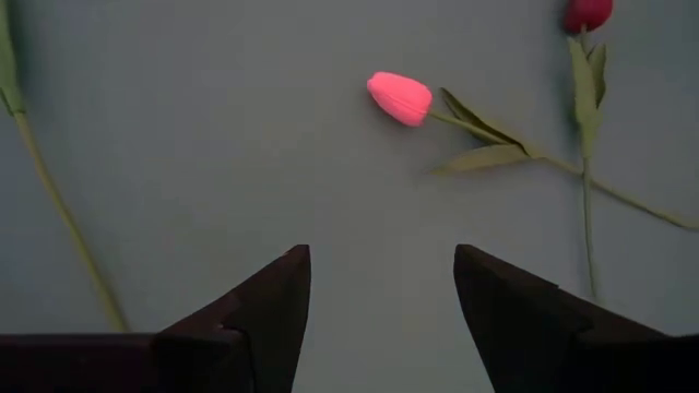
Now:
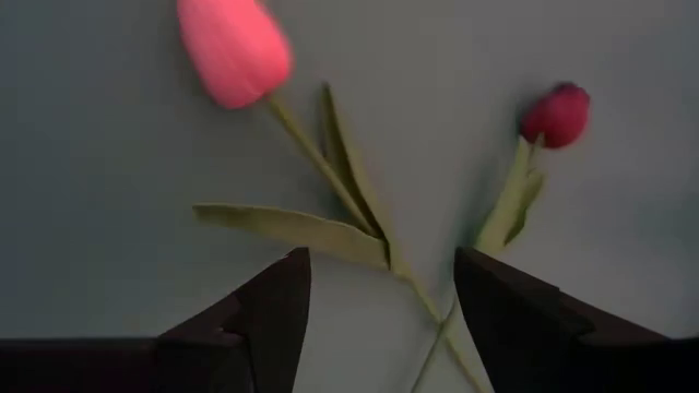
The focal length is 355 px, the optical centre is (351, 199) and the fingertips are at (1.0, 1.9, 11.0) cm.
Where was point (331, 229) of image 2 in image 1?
[484, 153]
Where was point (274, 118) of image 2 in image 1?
[434, 118]
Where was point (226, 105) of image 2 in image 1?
[413, 124]
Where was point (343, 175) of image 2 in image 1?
[472, 121]
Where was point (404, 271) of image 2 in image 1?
[538, 154]
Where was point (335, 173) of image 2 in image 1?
[468, 122]
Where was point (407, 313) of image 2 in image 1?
[555, 177]
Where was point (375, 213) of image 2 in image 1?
[501, 131]
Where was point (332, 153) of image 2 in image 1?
[460, 114]
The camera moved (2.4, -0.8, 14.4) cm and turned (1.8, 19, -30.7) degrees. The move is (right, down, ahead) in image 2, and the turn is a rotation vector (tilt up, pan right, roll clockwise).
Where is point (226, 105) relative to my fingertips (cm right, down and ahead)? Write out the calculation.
Same point in image 1: (413, 124)
Lens distortion: small
Without the rotation = (413, 124) rotated by (-1.8, -19, 30.7) degrees = (326, 147)
Parallax in x = 326 - 226 = 100 px
Pixels from centre = 326 - 351 = -25 px
Depth = (focal length × move right - pixels from centre × move ahead) / parallax = (355 × 2.4 - (-25) × 14.4) / 100 = (852 - (-360)) / 100 = 1212 / 100 = 12.1 cm
Right of the camera = (x - centre x) × depth / focal length = (226 - 351) × 12.1 / 355 = -4.3 cm
Down from the camera = (y - centre y) × depth / focal length = (105 - 199) × 12.1 / 355 = -3.2 cm
Offset = (right, down, depth) - fingertips = (-4.3, -3.2, 12.1) - (1.0, 1.9, 11.0) = (-5.3, -5.1, 1.1) cm
Would closing now pinch that exact spot? no
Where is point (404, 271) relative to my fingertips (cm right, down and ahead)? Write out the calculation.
Same point in image 1: (538, 154)
Lens distortion: small
Without the rotation = (538, 154) rotated by (-1.8, -19, 30.7) degrees = (405, 231)
Parallax in y = 231 - 271 = -40 px
Pixels from centre = 231 - 199 = 32 px
Depth = (focal length × move down - pixels from centre × move ahead) / parallax = (355 × (-0.8) - 32 × 14.4) / (-40) = (-284 - 460.8) / (-40) = -744.8 / (-40) = 18.6 cm
Right of the camera = (x - centre x) × depth / focal length = (404 - 351) × 18.6 / 355 = 2.8 cm
Down from the camera = (y - centre y) × depth / focal length = (271 - 199) × 18.6 / 355 = 3.8 cm
Offset = (right, down, depth) - fingertips = (2.8, 3.8, 18.6) - (1.0, 1.9, 11.0) = (1.8, 1.9, 7.6) cm
Would closing now pinch that exact spot? no
